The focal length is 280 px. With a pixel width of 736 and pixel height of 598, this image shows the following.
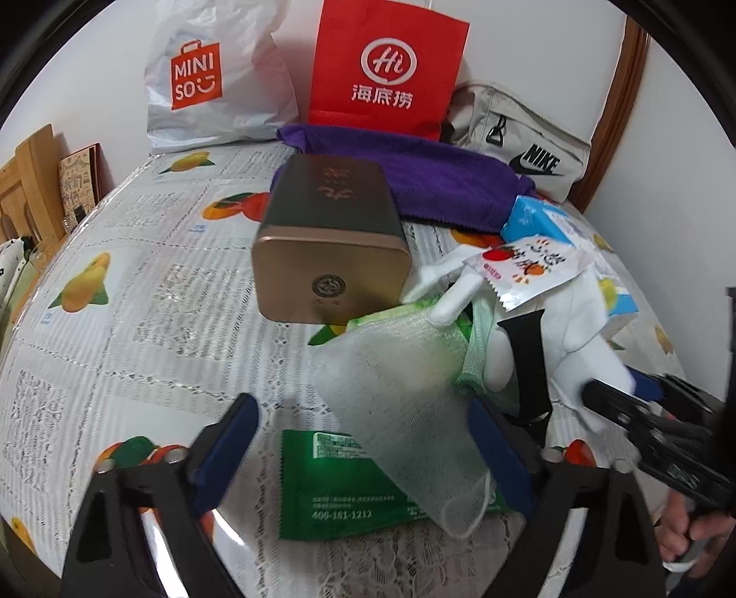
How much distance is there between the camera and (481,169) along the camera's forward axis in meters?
0.400

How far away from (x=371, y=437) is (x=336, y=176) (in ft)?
0.513

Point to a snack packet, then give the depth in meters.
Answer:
(529,272), 0.126 meters

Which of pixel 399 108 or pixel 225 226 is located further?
pixel 399 108

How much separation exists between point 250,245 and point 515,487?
221mm

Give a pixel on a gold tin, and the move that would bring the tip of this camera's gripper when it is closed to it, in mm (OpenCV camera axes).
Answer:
[331,239], offset (-15, -72, -3)

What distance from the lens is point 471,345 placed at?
0.471ft

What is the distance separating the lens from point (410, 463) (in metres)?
0.111

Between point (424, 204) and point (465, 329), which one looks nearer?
point (465, 329)

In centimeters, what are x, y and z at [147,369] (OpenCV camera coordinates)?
(-12.5, 2.9, 12.6)

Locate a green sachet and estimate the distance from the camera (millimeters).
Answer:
(341, 488), 110 millimeters

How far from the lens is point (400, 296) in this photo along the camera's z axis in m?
0.162

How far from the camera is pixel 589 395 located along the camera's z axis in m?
0.130

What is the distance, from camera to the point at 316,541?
0.309 ft

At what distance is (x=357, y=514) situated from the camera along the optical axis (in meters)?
0.103

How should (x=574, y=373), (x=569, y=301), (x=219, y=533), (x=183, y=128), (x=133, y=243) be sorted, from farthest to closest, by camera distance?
(x=183, y=128), (x=133, y=243), (x=574, y=373), (x=569, y=301), (x=219, y=533)

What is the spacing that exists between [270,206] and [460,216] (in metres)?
0.190

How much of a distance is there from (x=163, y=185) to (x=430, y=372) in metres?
0.355

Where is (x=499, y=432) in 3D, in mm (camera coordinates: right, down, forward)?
(44, 37, 80)

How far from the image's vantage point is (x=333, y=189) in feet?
0.513

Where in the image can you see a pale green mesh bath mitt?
(405, 391)
